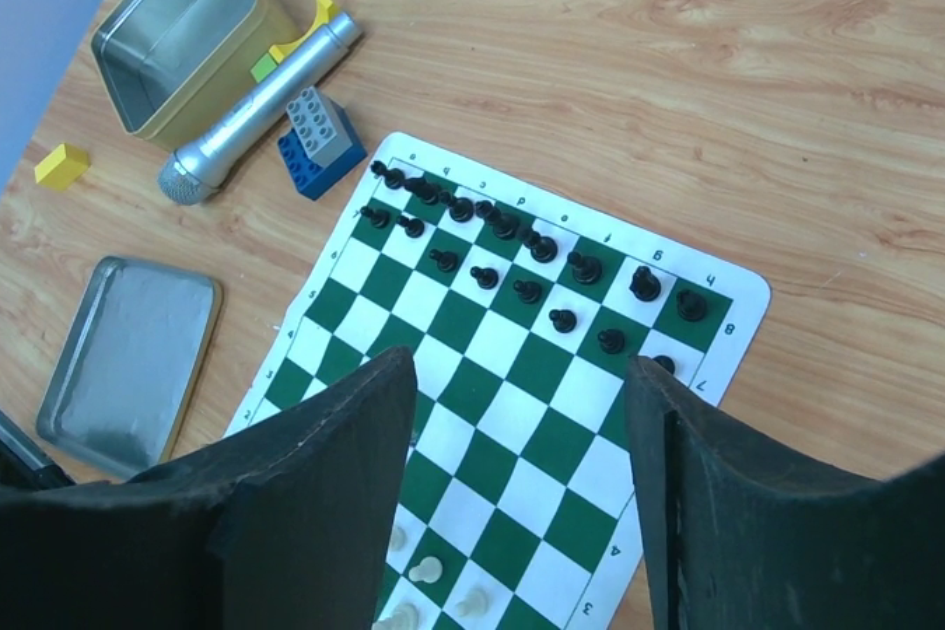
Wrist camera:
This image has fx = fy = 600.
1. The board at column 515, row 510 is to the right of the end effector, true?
No
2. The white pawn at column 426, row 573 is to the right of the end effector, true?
No
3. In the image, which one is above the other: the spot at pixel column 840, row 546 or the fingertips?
The fingertips
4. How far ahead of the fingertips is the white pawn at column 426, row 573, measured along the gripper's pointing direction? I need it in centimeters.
Roughly 2.5 cm
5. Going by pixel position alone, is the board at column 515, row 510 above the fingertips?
No
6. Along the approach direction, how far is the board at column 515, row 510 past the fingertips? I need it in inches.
Roughly 2.2 in
